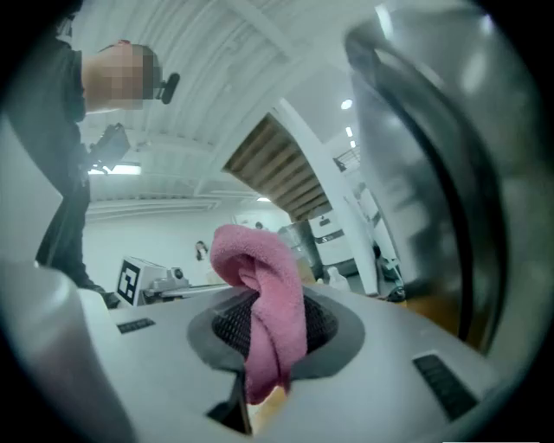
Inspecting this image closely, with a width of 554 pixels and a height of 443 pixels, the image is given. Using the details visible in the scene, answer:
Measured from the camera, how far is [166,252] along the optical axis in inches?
78.73

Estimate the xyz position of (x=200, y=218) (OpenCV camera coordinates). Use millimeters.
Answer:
(-1752, 5, 2811)

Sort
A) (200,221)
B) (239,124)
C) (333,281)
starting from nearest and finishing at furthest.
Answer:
(333,281), (239,124), (200,221)

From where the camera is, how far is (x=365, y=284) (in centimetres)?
96.0

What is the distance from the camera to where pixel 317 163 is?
1169mm

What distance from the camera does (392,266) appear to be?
3.098ft

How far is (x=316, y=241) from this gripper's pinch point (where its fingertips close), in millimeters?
1945

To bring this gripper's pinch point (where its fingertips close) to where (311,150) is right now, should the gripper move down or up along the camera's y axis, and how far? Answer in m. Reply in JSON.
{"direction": "up", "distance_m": 0.720}

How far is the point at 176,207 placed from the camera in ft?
7.565

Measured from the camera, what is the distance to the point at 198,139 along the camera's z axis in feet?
5.388

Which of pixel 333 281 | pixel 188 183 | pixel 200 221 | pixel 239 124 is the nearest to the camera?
pixel 333 281

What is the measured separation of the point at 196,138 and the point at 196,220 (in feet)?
5.870

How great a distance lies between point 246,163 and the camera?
7.635ft

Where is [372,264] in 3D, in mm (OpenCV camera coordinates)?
(1034, 491, 1161)

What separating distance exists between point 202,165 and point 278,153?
1.394 metres

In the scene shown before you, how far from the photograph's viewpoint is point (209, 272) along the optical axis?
2264mm

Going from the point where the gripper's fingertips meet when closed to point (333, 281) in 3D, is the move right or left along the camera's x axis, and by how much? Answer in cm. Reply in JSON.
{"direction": "right", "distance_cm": 21.5}

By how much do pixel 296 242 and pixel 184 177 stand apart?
2.390 metres

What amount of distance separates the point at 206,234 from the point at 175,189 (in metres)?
1.190

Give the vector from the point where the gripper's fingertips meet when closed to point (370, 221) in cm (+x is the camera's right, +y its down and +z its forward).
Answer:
(102.4, -2.3, 110.5)

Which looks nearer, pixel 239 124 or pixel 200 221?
pixel 239 124

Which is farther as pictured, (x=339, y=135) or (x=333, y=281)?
(x=339, y=135)

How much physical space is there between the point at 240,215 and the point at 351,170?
5.355 meters

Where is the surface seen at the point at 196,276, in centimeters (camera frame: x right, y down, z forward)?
(-154.6, 114.9, 222.7)

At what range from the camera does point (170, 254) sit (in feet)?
6.704

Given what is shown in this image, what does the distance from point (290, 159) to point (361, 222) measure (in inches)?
63.82

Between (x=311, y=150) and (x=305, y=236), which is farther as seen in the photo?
(x=305, y=236)
